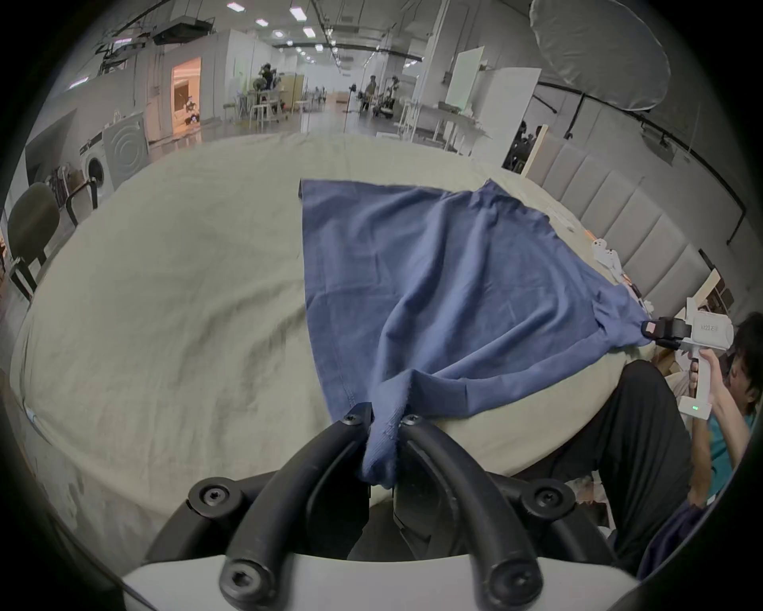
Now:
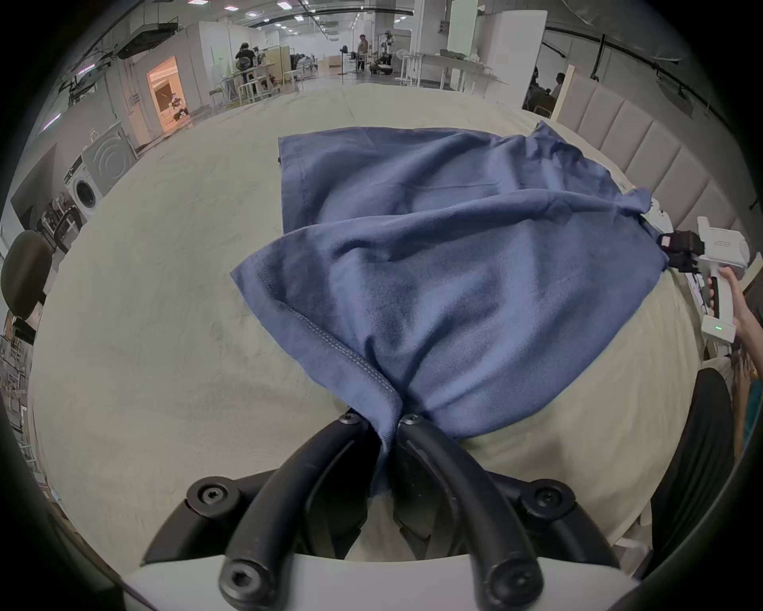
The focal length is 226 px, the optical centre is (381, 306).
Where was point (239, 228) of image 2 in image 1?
[276, 229]
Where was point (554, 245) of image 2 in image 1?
[459, 257]
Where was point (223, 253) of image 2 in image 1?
[267, 240]
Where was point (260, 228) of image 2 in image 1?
[290, 231]
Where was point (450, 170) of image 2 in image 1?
[402, 214]
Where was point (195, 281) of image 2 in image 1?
[248, 250]
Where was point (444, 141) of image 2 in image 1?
[404, 195]
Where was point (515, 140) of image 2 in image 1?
[460, 194]
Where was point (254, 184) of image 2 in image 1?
[283, 206]
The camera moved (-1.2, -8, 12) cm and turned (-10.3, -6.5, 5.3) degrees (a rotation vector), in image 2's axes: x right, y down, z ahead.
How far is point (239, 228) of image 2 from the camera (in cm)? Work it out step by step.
Match in image 1: (276, 229)
Lens distortion: too large to triangulate
Depth ≈ 14.6 cm
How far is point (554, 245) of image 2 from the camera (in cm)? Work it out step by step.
Match in image 1: (459, 257)
Lens distortion: too large to triangulate
Depth ≈ 14.7 cm
